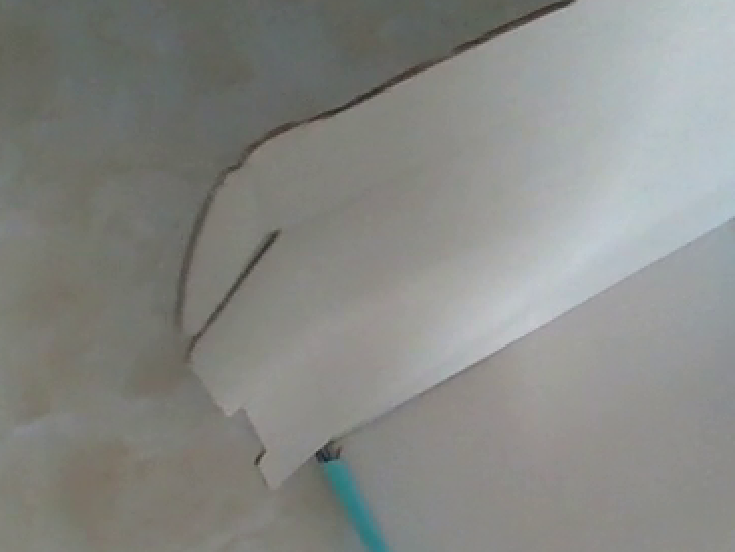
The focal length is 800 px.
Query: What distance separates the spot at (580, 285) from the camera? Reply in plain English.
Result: 10 in, roughly.
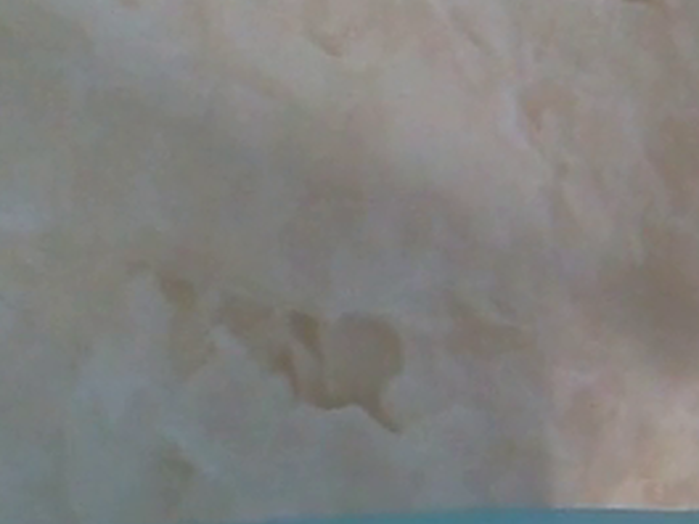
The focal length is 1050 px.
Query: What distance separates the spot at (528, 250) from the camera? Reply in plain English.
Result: 12 in, roughly.
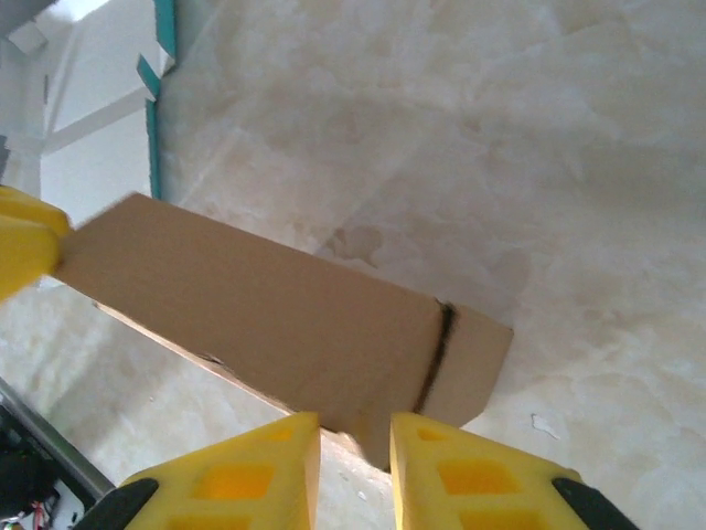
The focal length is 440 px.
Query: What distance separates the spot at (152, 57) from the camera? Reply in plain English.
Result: 17 in, roughly.
